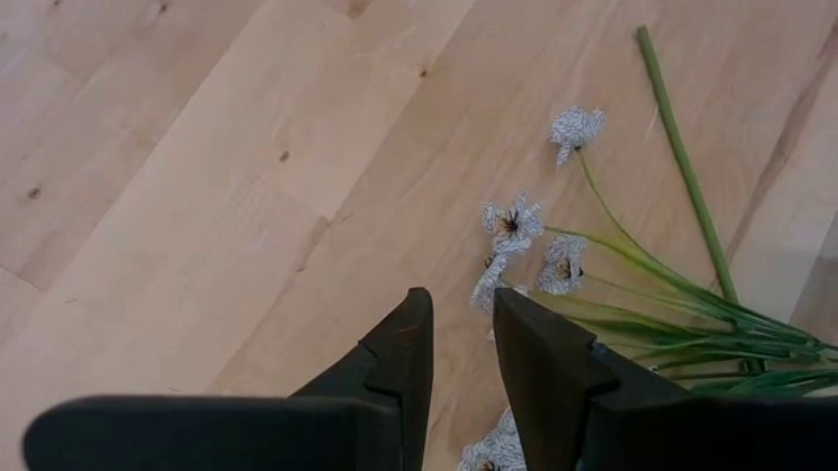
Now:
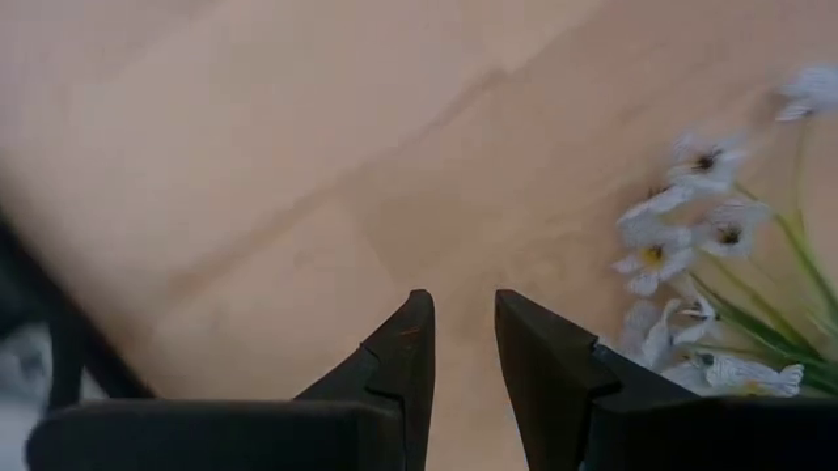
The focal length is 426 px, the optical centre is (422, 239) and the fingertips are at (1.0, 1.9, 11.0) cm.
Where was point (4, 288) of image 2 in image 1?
out of view
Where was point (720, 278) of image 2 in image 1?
[577, 306]
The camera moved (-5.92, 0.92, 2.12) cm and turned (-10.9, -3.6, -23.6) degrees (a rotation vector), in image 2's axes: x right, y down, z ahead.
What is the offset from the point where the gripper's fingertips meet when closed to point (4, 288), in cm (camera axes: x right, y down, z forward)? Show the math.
Same point in image 1: out of view, so can't triangulate
Estimated depth ≈ 16.9 cm
Right of the camera ≈ -16.8 cm
Down from the camera ≈ 2.0 cm
From the fingertips = (right, down, depth) - fingertips = (-16.8, 2.0, 16.9) - (1.0, 1.9, 11.0) = (-17.8, 0.1, 5.9) cm
Between the fingers? no
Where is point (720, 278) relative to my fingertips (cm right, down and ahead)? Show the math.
Same point in image 1: (577, 306)
Lens distortion: small
With the camera's turn undone = (577, 306) rotated by (10.9, 3.6, 23.6) degrees = (579, 289)
Shift in x = 579 - 720 = -141 px
Pixels from centre = 579 - 422 = 157 px
Depth = (focal length · move right - pixels from centre · move ahead) / shift = (426 · (-5.92) - 157 · 2.12) / (-141) = (-2521.92 - 332.84) / (-141) = -2854.76 / (-141) = 20.2 cm
Right of the camera ≈ 14.4 cm
Down from the camera ≈ 1.8 cm
From the fingertips = (right, down, depth) - fingertips = (14.4, 1.8, 20.2) - (1.0, 1.9, 11.0) = (13.4, -0.1, 9.2) cm
Between the fingers? no
